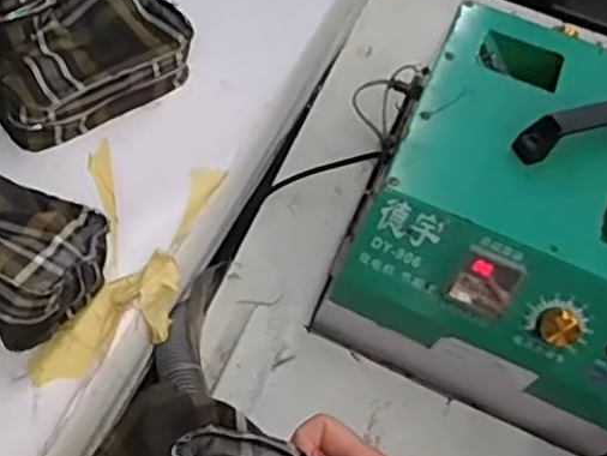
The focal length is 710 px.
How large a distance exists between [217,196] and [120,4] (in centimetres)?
21.7

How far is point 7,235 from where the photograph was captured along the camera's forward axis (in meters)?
0.48

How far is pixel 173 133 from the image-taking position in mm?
712

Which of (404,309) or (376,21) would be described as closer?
(404,309)

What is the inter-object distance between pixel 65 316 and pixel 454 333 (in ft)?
1.20

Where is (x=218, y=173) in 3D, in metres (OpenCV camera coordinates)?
(-0.081, -0.051, 0.662)

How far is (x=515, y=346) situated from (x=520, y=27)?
361 mm

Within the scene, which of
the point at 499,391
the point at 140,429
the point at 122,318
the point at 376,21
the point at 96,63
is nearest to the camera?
the point at 140,429

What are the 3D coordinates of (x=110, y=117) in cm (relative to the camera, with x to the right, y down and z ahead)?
(-19.0, -10.9, 67.6)

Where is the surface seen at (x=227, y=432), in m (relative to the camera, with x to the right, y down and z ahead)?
(-0.046, 0.120, 0.415)

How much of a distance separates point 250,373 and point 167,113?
275 millimetres

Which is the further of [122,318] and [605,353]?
[605,353]

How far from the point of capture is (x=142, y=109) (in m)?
0.69

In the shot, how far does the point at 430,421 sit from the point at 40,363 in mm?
402

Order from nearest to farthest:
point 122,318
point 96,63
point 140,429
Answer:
1. point 140,429
2. point 122,318
3. point 96,63

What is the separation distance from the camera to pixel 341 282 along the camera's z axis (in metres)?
0.71

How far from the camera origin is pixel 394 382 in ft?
2.47

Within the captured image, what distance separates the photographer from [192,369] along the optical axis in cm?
66.6

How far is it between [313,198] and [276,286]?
13.6cm

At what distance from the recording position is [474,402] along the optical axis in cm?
79.0

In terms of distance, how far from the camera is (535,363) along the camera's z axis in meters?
0.70

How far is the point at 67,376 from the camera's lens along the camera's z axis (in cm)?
53.7

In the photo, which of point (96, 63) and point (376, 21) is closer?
point (96, 63)
